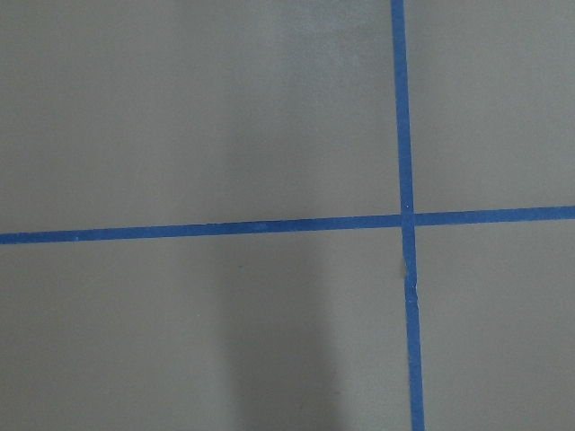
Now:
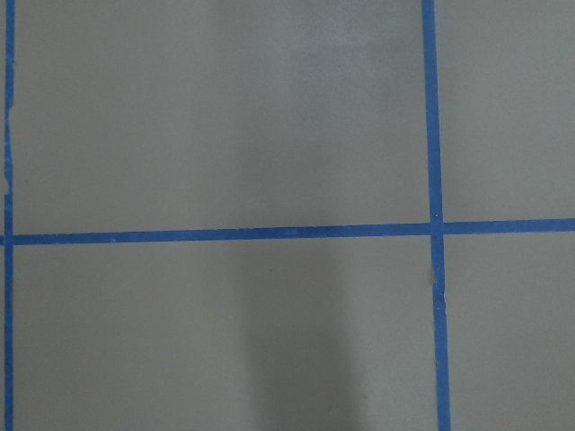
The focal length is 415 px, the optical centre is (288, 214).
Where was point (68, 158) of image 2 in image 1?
[28, 153]
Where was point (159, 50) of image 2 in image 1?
[120, 39]
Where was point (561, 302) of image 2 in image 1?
[533, 292]
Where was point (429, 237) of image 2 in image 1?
[400, 229]
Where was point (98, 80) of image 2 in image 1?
[57, 71]
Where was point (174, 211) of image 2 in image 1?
[139, 207]
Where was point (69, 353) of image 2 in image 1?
[33, 356]
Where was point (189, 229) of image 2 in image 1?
[155, 225]
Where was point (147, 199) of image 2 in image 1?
[111, 195]
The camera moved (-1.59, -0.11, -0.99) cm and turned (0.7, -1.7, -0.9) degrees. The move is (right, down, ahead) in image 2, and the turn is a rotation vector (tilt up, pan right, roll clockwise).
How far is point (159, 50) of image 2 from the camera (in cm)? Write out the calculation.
Same point in image 1: (120, 39)
Lens distortion: small
Without the rotation = (120, 39) rotated by (-0.7, 1.7, 0.9) degrees = (138, 44)
Disparity in x = 138 - 159 = -21 px
Pixels from centre = 138 - 288 = -150 px
Depth = (focal length * move right - pixels from centre * move ahead) / disparity = (415 * (-1.59) - (-150) * (-0.99)) / (-21) = (-659.85 - 148.5) / (-21) = -808.35 / (-21) = 38.5 cm
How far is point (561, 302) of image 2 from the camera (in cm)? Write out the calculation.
Same point in image 1: (533, 292)
Lens distortion: small
Without the rotation = (533, 292) rotated by (-0.7, 1.7, 0.9) degrees = (549, 303)
Disparity in x = 549 - 561 = -12 px
Pixels from centre = 549 - 288 = 261 px
Depth = (focal length * move right - pixels from centre * move ahead) / disparity = (415 * (-1.59) - 261 * (-0.99)) / (-12) = (-659.85 - (-258.39)) / (-12) = -401.46 / (-12) = 33.5 cm
